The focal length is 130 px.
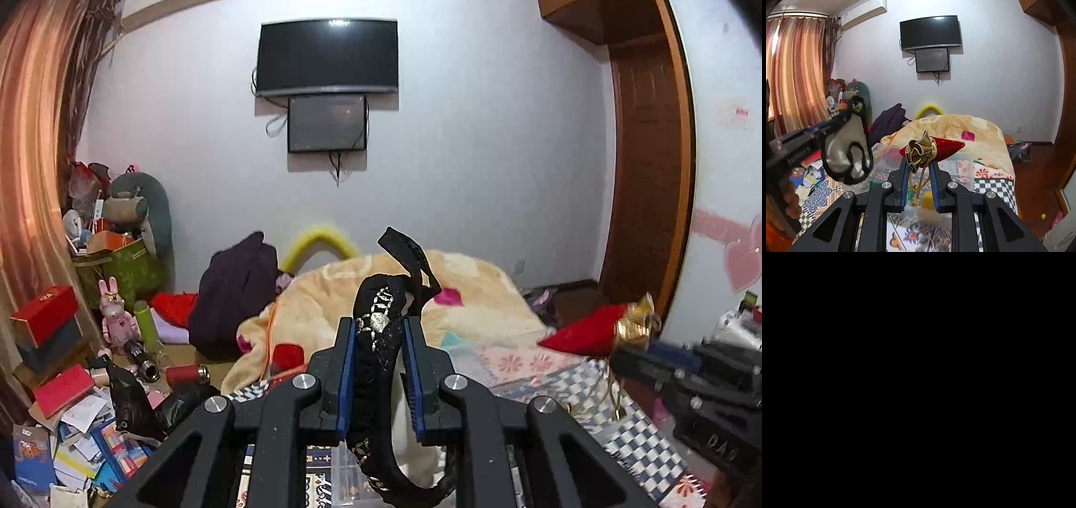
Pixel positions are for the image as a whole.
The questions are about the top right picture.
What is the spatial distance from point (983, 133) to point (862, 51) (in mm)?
1922

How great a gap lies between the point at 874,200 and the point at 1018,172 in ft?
4.920

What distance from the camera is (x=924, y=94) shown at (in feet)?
5.199

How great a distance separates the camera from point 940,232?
6.56 inches

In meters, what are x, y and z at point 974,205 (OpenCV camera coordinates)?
(0.034, 0.049, 0.062)

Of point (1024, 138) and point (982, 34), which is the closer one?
point (982, 34)

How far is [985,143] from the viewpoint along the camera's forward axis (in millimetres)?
663

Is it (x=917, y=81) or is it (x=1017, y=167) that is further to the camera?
(x=917, y=81)

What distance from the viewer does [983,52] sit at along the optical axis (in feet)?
3.911

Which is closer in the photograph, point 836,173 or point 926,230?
point 836,173

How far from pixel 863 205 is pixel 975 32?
1741mm

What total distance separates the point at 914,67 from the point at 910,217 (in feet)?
5.202

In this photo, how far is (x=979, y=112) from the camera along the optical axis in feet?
4.879

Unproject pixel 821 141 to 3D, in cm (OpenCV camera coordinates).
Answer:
(-13.5, 1.9, 13.1)

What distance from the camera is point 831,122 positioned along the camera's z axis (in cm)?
15.4

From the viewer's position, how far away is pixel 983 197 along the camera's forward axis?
0.212 ft

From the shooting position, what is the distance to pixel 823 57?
1.378 metres
